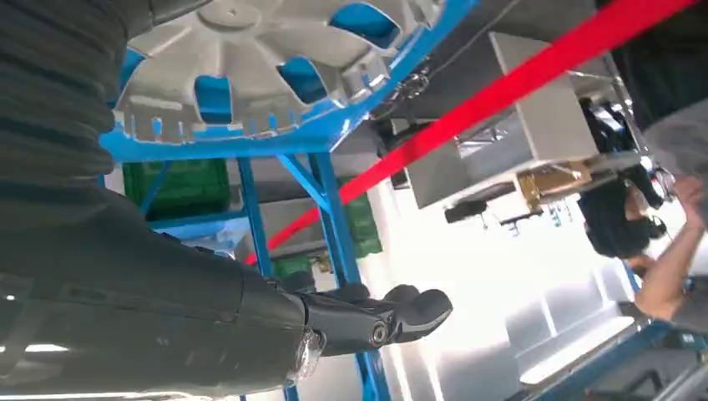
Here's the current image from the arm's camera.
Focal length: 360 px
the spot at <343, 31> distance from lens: 14 in
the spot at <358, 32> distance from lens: 15 in
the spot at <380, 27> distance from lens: 15 in
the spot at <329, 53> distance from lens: 15 in
